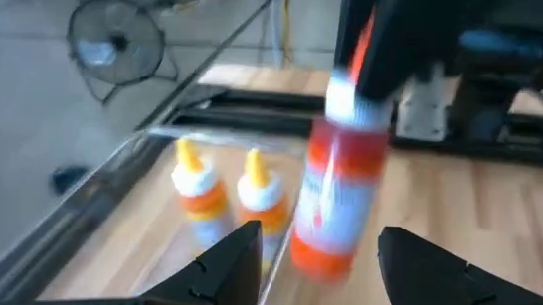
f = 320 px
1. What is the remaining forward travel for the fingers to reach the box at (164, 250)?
143 mm
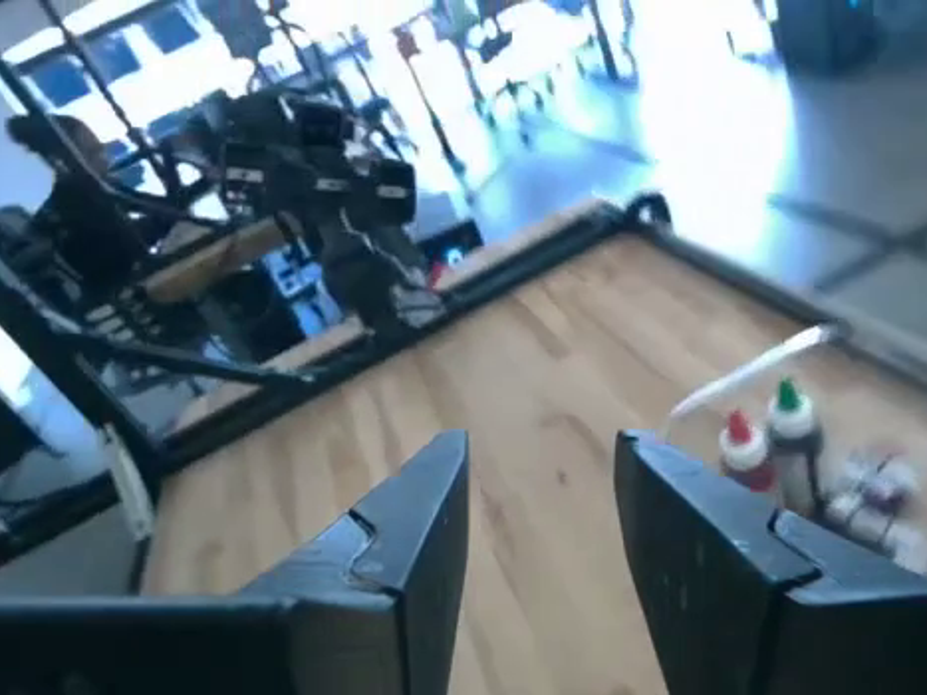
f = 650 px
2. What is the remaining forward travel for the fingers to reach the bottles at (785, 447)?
276 mm
